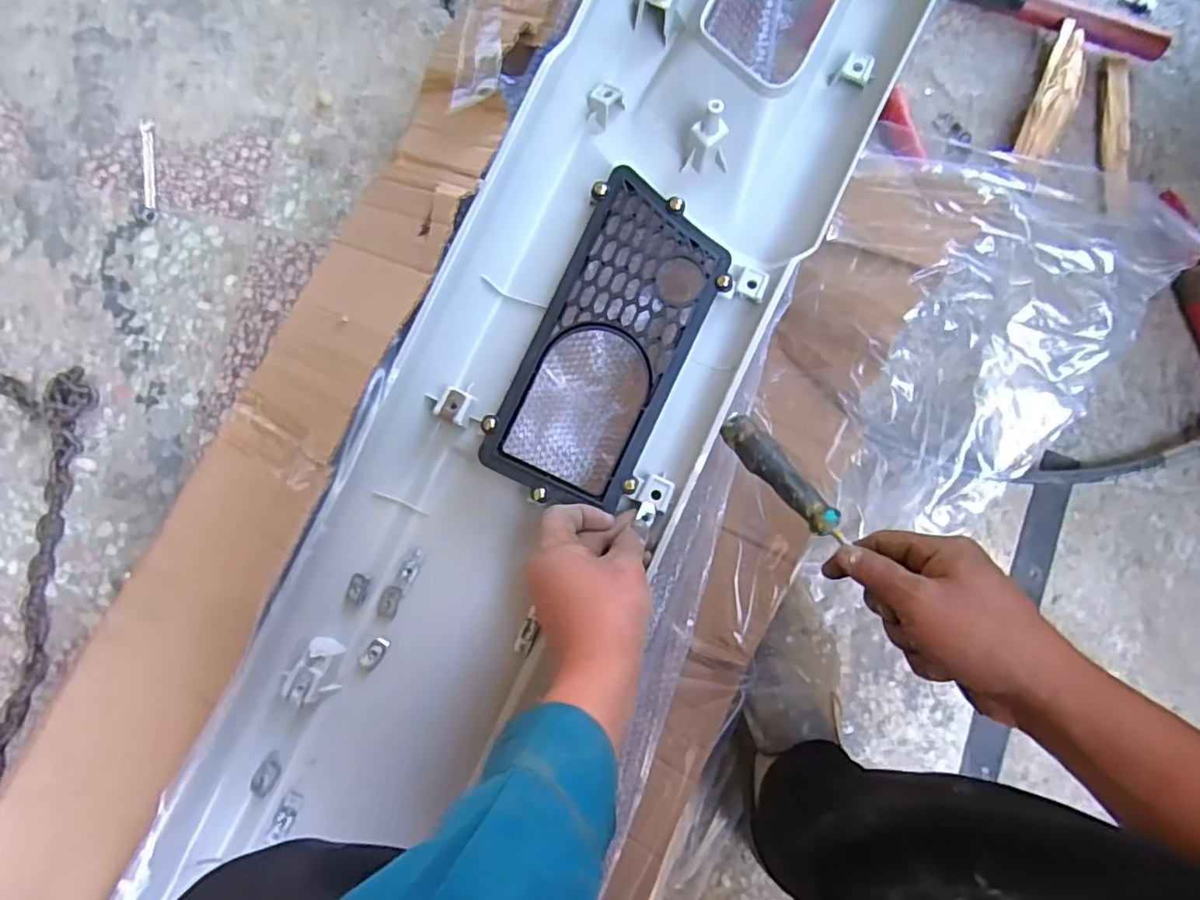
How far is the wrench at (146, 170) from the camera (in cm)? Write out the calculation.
Opposite edges: (146, 119), (149, 221)
Physical span across the view ≈ 10.6 cm
Span in the image = √((149 − 146)² + (221 − 119)²) = 102 px
Focal length ≈ 620 px
Depth = focal length × physical span / span in the image = 620 × 10.6 / 102 = 64.4 cm
